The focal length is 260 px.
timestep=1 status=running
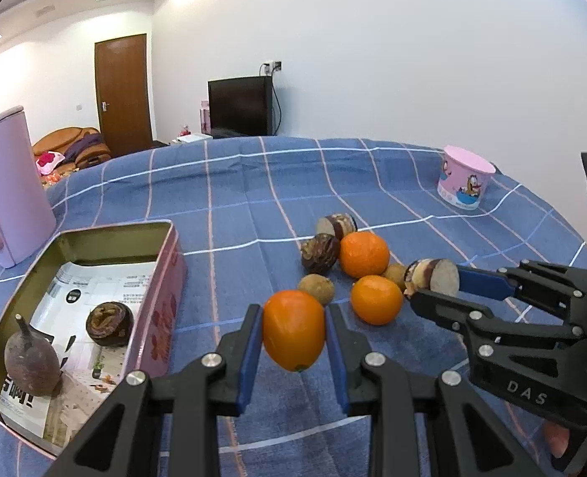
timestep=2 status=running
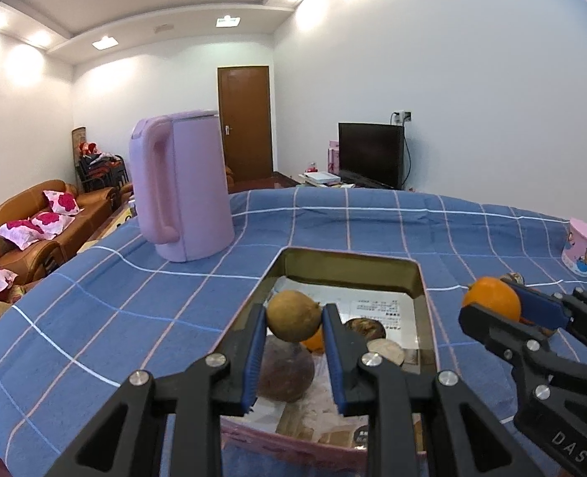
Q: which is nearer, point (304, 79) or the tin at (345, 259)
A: The tin at (345, 259).
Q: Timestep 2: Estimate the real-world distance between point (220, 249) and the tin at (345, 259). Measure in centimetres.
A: Approximately 20 cm.
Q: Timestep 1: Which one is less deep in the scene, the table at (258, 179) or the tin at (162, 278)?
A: The tin.
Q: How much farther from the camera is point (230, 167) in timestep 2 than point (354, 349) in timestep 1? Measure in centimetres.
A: 404 cm.
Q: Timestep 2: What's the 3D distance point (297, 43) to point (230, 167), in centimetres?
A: Approximately 230 cm.
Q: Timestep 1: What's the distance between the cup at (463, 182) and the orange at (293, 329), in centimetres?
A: Approximately 39 cm.
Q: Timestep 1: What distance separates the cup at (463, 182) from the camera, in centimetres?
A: Approximately 34 cm.
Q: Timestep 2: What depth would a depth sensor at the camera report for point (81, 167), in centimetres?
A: Approximately 268 cm.
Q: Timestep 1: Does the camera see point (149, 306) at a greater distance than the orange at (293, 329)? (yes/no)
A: Yes.
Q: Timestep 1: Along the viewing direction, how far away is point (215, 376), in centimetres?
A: Approximately 7 cm.
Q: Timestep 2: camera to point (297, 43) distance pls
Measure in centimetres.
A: Approximately 272 cm.
